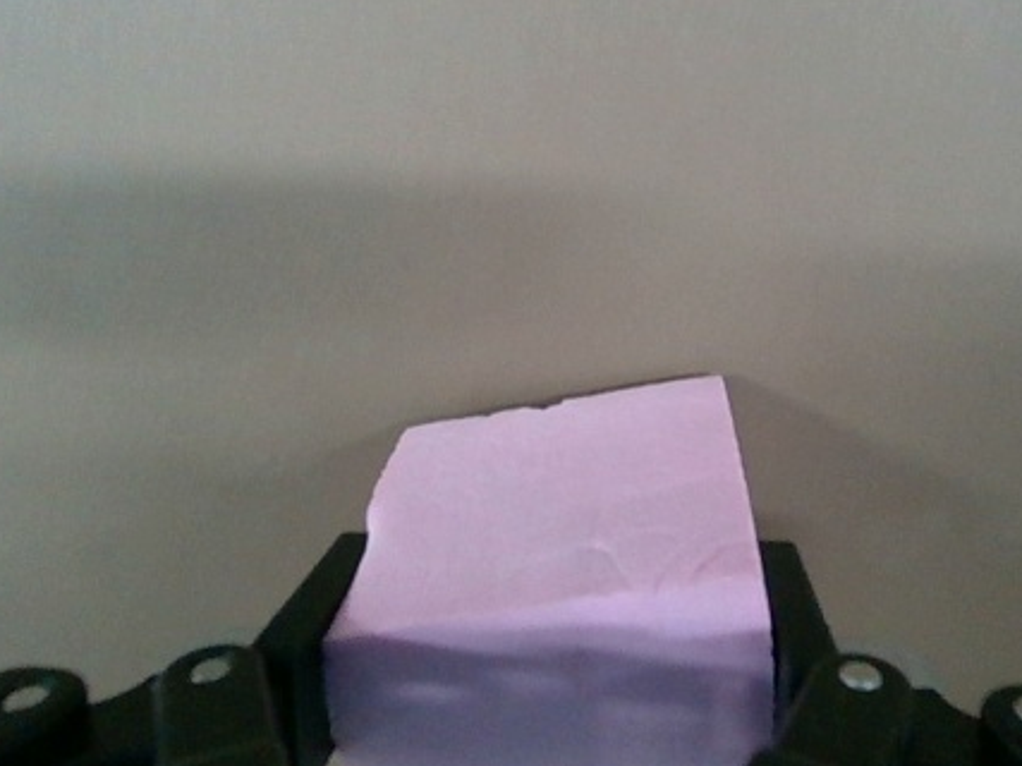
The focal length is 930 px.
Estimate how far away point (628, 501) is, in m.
0.133
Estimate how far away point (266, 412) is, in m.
0.179
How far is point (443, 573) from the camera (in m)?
0.124
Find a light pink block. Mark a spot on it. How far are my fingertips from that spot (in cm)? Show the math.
Where the fingertips would meet: at (566, 607), depth ≈ 16.4 cm
Light pink block: at (551, 640), depth ≈ 11.5 cm
Forward = object depth - fingertip depth = 11.5 - 16.4 = -4.9 cm
Right of the fingertips ≈ 0.1 cm
Down from the fingertips ≈ -1.4 cm
Distance = √(forward² + right² + down²) = √((-4.9)² + 0.1² + (-1.4)²) = 5.1 cm
